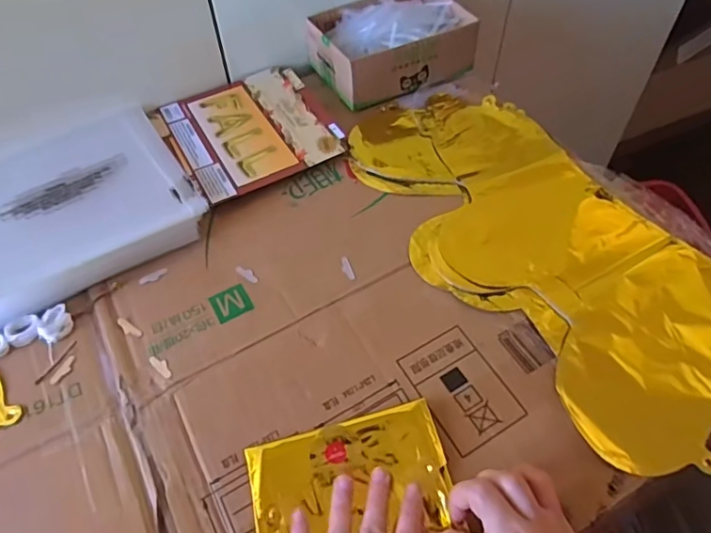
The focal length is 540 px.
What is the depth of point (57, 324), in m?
0.477
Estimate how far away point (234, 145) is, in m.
0.633
